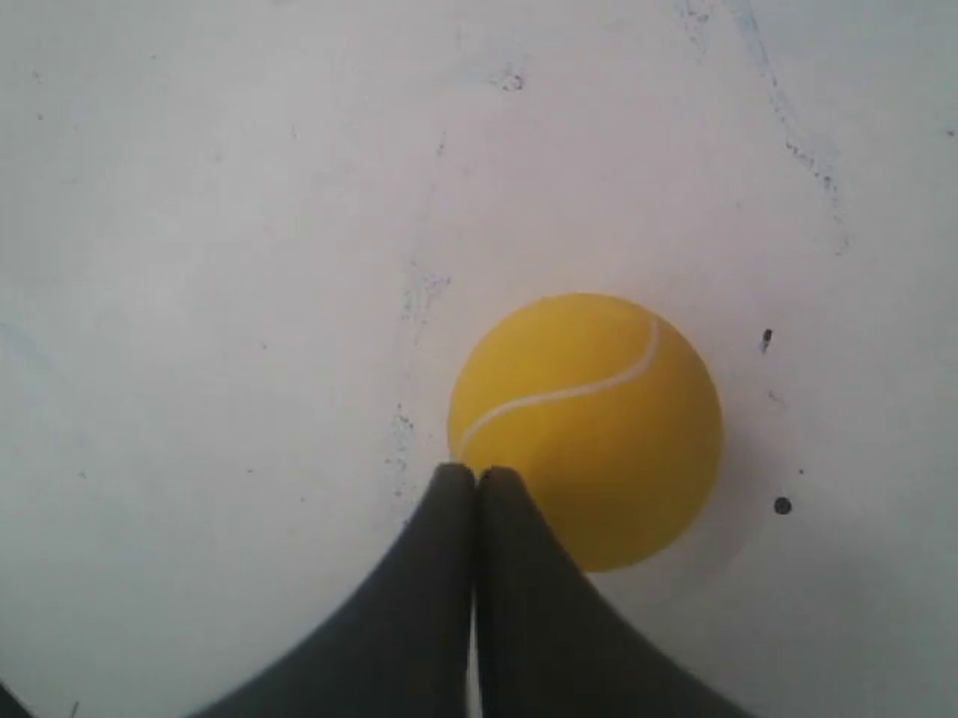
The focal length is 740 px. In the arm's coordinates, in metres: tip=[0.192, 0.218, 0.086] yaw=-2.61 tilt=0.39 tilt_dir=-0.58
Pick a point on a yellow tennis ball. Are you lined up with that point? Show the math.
Yellow tennis ball: pixel (584, 395)
Spot straight below the gripper: (522, 444)
Gap right in the image: about 0.017 m
Gap up in the image: about 0.019 m
Image right, in the arm's axes = (cos(yaw), sin(yaw)) = (cos(-2.61), sin(-2.61)) = (-0.862, -0.507)
Image up, in the arm's axes = (-sin(yaw), cos(yaw)) = (0.507, -0.862)
Move = gap right * image right + gap up * image up = 0.017 * (-0.862, -0.507) + 0.019 * (0.507, -0.862) = (-0.005, -0.025) m
Target = tip + move = (0.192, 0.218) + (-0.005, -0.025) = (0.187, 0.193) m
Distance to move = sqrt((-0.005)^2 + (-0.025)^2) = 0.025 m
Lined up (within 0.02 m)? 0.025 >= 0.02, so no
